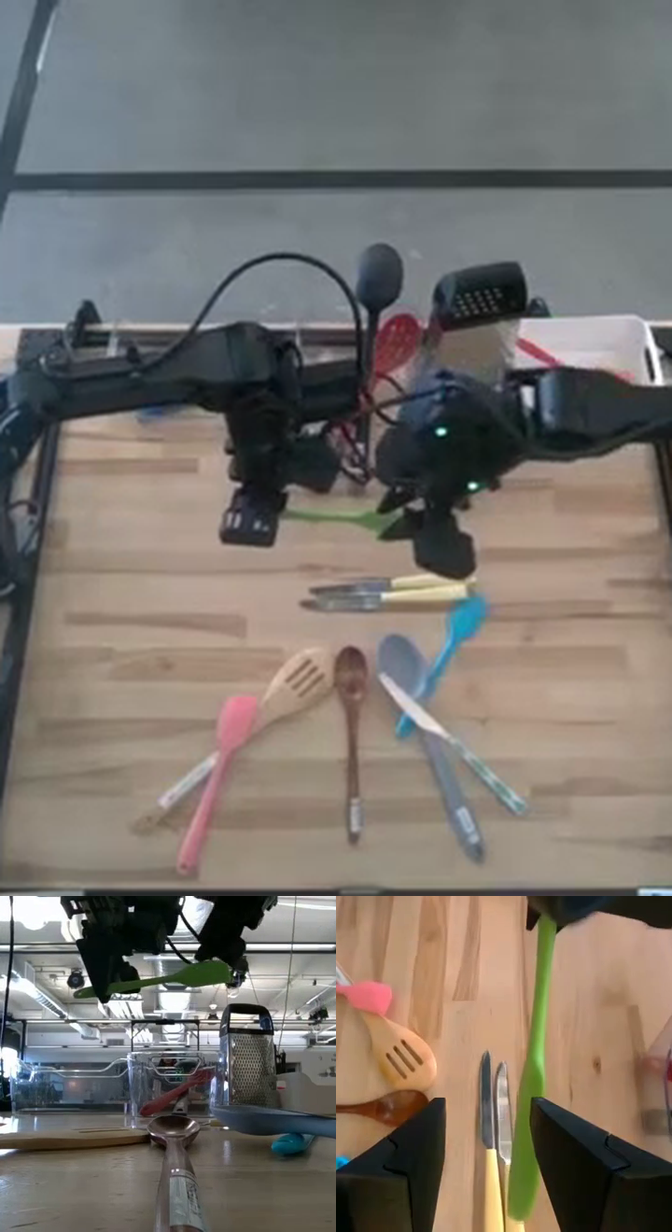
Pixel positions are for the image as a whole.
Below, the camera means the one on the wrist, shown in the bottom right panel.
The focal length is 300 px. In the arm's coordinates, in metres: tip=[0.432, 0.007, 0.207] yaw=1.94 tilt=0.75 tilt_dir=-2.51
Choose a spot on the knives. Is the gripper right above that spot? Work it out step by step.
Knives: at (491, 1120)
Going straight down, the gripper lands at: (527, 1152)
Offset right in the picture ≈ -0.034 m
Offset up in the picture ≈ 0.034 m
Picture right, in the arm's axes = (cos(yaw), sin(yaw)) = (cos(1.94), sin(1.94)) = (-0.361, 0.933)
Picture up, in the arm's axes = (-sin(yaw), cos(yaw)) = (-0.933, -0.361)
Move = offset right * picture right + offset up * picture up = -0.034 * (-0.361, 0.933) + 0.034 * (-0.933, -0.361) = (-0.019, -0.044) m
Goal = tip + move = (0.432, 0.007) + (-0.019, -0.044) = (0.413, -0.037) m
Distance to move = sqrt((-0.019)^2 + (-0.044)^2) = 0.048 m
Lined up (within 0.02 m)? 0.048 >= 0.02, so no
